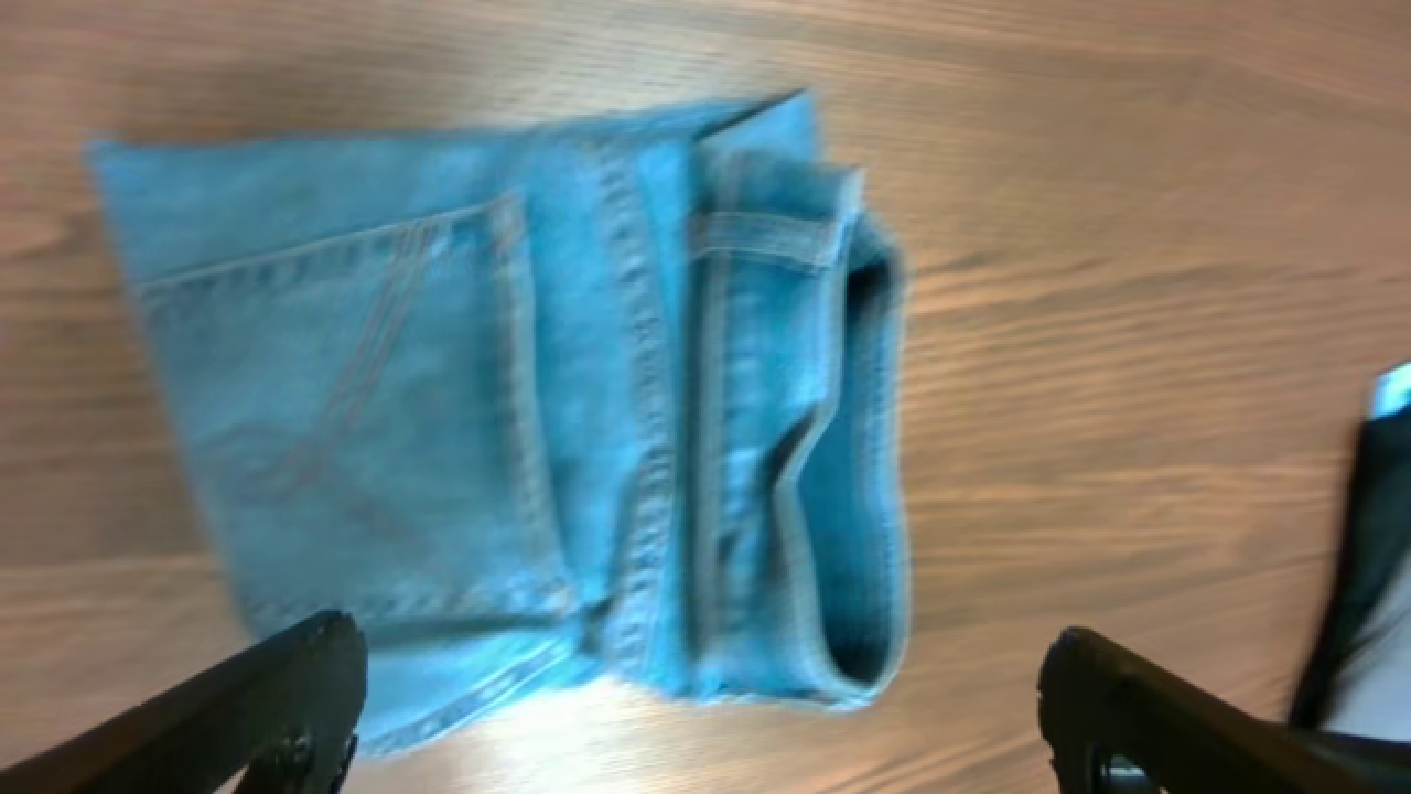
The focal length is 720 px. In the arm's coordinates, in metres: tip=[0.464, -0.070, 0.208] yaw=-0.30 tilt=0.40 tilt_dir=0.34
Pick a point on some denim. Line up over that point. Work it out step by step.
Denim: at (521, 340)
Going straight down, the gripper lands at: (560, 410)
Gap right in the picture ≈ -0.011 m
Gap up in the picture ≈ 0.023 m
Picture right, in the arm's axes = (cos(yaw), sin(yaw)) = (cos(-0.30), sin(-0.30)) = (0.955, -0.296)
Picture up, in the arm's axes = (-sin(yaw), cos(yaw)) = (0.296, 0.955)
Move = gap right × picture right + gap up × picture up = -0.011 × (0.955, -0.296) + 0.023 × (0.296, 0.955) = (-0.004, 0.025) m
New position = tip + move = (0.464, -0.070) + (-0.004, 0.025) = (0.460, -0.045) m
Distance to move = √((-0.004)² + 0.025²) = 0.025 m
Lined up before the move (within 0.02 m)? 0.025 ≥ 0.02, so no
